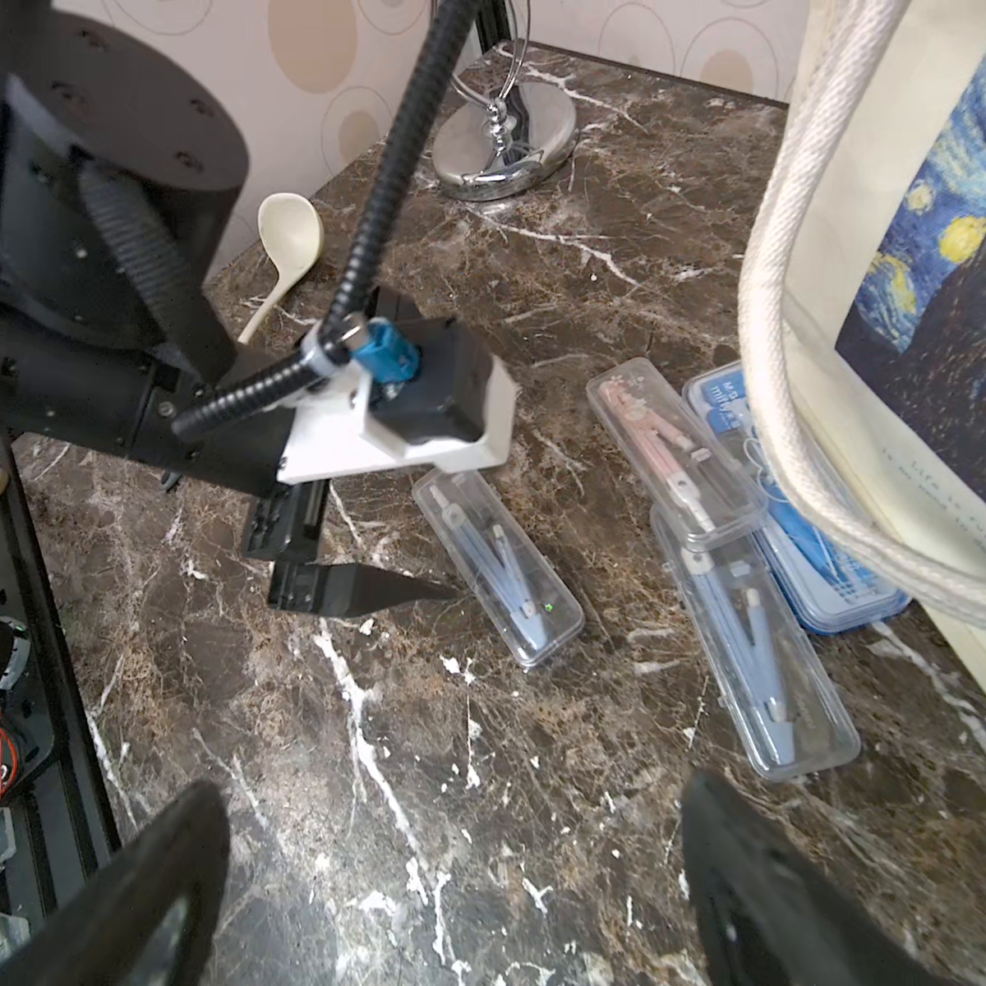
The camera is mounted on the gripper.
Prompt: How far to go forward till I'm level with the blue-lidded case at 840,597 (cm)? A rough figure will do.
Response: Approx. 16 centimeters.

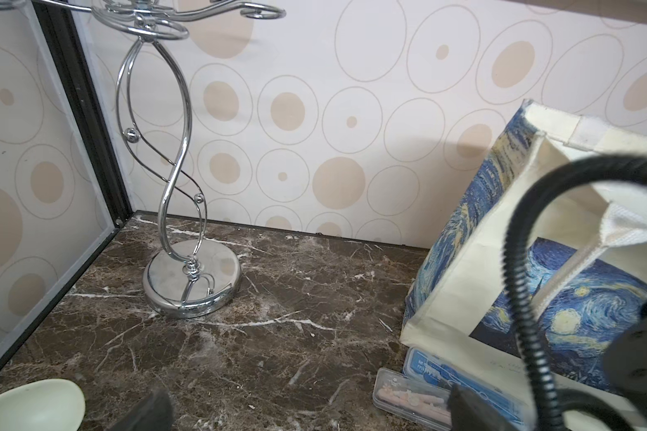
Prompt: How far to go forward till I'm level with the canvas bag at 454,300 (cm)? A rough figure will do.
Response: Approx. 21 centimeters.

